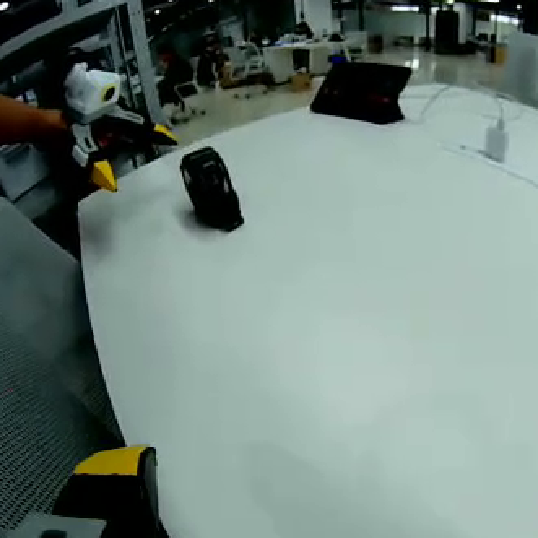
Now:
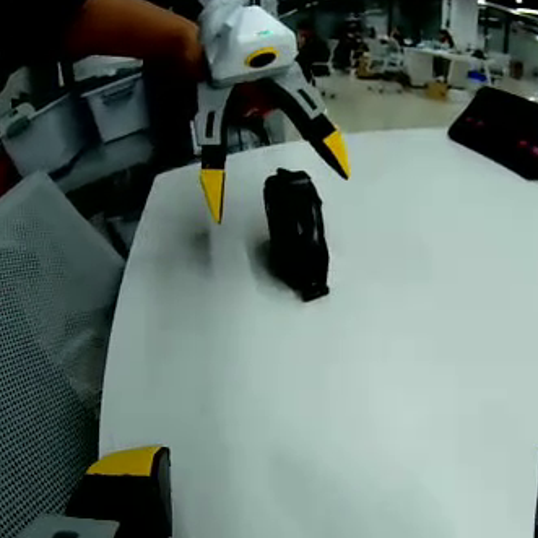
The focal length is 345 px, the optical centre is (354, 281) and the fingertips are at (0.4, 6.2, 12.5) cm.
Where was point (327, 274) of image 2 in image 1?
[240, 209]
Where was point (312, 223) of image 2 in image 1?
[221, 175]
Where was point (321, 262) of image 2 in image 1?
[233, 204]
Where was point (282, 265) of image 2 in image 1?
[204, 214]
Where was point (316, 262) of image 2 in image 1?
[230, 206]
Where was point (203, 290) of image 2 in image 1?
[150, 248]
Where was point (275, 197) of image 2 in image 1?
[190, 166]
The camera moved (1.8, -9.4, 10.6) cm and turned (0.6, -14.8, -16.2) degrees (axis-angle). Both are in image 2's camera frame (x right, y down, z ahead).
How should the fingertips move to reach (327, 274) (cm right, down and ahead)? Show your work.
Same point in image 1: (240, 209)
Lens distortion: too large to triangulate
Estimated depth ≈ 30.5 cm
Right of the camera = (x − centre x) × depth / focal length = (327 − 354) × 30.5 / 345 = -2.4 cm
Down from the camera = (y − centre y) × depth / focal length = (274 − 281) × 30.5 / 345 = -0.6 cm
From the fingertips = (right, down, depth) − fingertips = (-2.4, -0.6, 30.5) − (0.4, 6.2, 12.5) = (-2.8, -6.8, 18.0) cm
Between the fingers? no
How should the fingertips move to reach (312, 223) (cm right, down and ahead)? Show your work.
Same point in image 1: (221, 175)
Lens distortion: too large to triangulate
Estimated depth ≈ 29.4 cm
Right of the camera = (x − centre x) × depth / focal length = (312 − 354) × 29.4 / 345 = -3.6 cm
Down from the camera = (y − centre y) × depth / focal length = (223 − 281) × 29.4 / 345 = -4.9 cm
From the fingertips = (right, down, depth) − fingertips = (-3.6, -4.9, 29.4) − (0.4, 6.2, 12.5) = (-4.0, -11.1, 16.9) cm
Between the fingers? no
